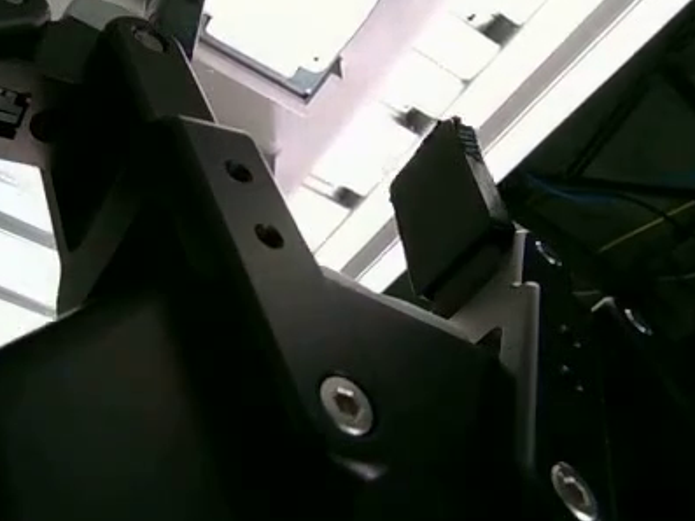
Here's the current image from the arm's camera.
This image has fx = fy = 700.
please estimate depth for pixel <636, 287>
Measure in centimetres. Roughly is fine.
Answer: 152 cm or so.
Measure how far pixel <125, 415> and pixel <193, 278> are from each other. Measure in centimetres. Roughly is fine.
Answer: I'd say 2 cm.
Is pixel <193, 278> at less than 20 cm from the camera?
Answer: yes
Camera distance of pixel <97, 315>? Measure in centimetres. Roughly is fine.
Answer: Roughly 7 cm from the viewpoint.
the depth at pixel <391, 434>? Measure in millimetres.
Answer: It's about 74 mm away.
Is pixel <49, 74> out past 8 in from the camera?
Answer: no
